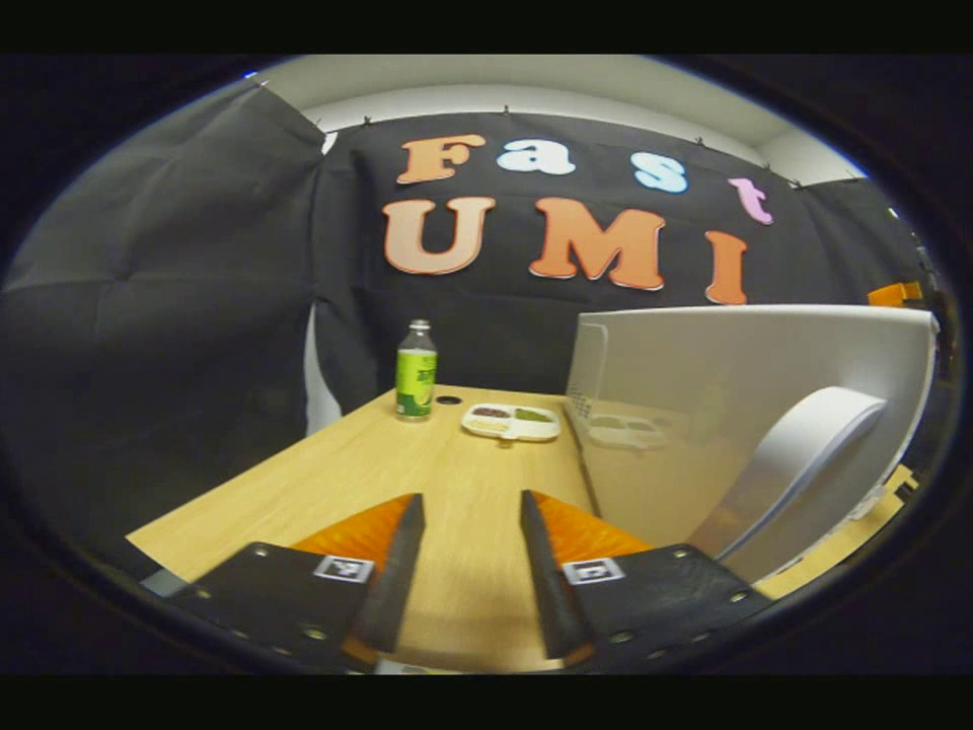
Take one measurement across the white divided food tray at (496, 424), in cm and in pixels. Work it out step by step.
Physical size ≈ 18.6 cm
Edges: (463, 417), (561, 428)
Size in pixels = √((561 - 463)² + (428 - 417)²) = 99 px
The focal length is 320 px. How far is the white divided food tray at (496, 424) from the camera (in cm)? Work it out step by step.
Distance from the camera = focal length × physical size / size in pixels = 320 × 18.6 / 99 = 60.1 cm
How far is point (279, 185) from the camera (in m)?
0.734
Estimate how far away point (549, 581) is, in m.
0.077
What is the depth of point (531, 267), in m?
0.842
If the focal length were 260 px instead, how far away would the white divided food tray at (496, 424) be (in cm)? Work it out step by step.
Distance from the camera = focal length × physical size / size in pixels = 260 × 18.6 / 99 = 48.8 cm
